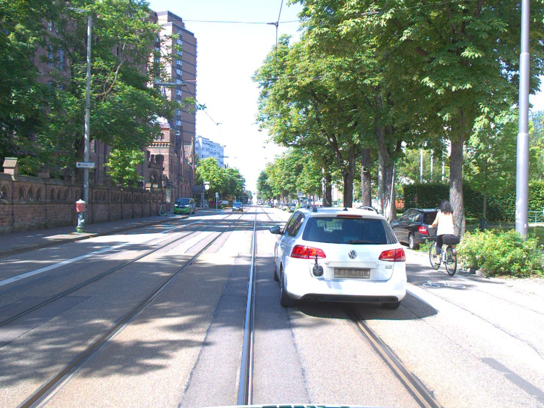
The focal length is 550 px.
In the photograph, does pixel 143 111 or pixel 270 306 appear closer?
pixel 270 306

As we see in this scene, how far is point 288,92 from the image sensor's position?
106ft

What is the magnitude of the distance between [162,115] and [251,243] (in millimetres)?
25977

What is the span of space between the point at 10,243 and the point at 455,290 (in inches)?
547

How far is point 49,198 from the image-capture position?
84.2 feet

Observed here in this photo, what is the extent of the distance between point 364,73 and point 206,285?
12.7 meters

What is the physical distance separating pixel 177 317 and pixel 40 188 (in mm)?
19796

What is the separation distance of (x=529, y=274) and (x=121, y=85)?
3085 centimetres

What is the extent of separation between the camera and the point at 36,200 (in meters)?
24.2

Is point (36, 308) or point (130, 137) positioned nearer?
point (36, 308)

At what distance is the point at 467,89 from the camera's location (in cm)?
1535

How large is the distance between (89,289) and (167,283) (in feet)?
5.43

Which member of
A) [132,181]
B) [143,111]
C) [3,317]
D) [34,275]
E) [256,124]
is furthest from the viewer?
[256,124]

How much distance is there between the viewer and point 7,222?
21.3 meters

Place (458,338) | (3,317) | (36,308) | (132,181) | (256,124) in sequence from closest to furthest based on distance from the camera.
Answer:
(458,338), (3,317), (36,308), (132,181), (256,124)

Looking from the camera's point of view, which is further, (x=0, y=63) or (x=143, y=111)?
(x=143, y=111)

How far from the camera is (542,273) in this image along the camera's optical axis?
10.9 metres

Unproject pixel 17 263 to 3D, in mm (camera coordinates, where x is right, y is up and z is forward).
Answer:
(-6116, -1360, 13258)

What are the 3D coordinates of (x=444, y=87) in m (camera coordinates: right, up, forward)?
(4.70, 3.02, 14.87)

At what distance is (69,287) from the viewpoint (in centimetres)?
964

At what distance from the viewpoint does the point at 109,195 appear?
118 ft

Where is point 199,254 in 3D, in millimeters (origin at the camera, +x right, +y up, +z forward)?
(-2086, -1374, 15791)

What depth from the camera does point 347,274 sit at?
671cm
